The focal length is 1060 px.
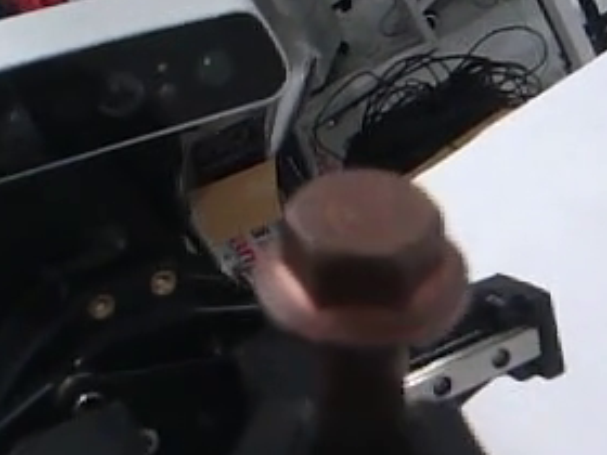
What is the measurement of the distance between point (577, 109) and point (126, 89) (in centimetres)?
57.1

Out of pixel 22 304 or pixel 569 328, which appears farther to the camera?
pixel 569 328

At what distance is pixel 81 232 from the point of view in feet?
0.702

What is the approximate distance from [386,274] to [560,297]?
1.608 feet

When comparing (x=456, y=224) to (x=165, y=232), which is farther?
(x=456, y=224)

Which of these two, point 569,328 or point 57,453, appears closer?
point 57,453

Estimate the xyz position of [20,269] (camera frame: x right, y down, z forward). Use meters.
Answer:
(-0.056, 0.008, 0.214)

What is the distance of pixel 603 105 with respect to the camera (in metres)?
0.708

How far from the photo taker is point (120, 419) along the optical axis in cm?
18.1

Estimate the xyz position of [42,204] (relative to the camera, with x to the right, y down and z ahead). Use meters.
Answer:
(-0.051, -0.005, 0.210)

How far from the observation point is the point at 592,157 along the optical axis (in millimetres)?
659

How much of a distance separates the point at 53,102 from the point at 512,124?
0.597m

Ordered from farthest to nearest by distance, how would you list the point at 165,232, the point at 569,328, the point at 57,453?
the point at 569,328 > the point at 165,232 > the point at 57,453

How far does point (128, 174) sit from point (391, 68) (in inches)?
109.49

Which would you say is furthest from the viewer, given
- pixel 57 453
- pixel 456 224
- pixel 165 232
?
pixel 456 224

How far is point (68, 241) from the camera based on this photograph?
8.43 inches

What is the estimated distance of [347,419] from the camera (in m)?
0.102

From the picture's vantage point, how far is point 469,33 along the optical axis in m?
2.864

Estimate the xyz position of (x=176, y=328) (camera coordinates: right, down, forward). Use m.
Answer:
(-0.024, 0.019, 0.202)

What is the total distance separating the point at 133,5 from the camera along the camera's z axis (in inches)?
8.00

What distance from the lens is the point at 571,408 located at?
1.611 ft

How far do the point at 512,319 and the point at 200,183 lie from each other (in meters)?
1.857
